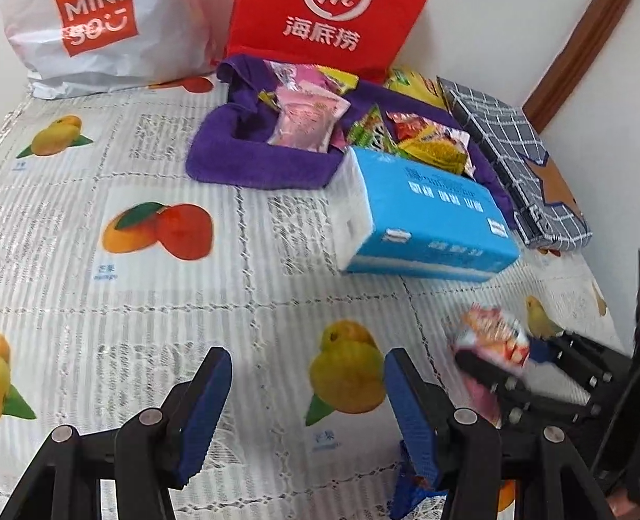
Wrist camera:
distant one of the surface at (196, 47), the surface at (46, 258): the surface at (196, 47)
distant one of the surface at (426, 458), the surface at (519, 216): the surface at (519, 216)
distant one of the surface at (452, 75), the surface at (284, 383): the surface at (452, 75)
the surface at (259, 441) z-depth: 15.0 cm
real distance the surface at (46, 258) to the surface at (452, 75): 69.1 cm
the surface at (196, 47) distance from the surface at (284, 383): 38.2 cm
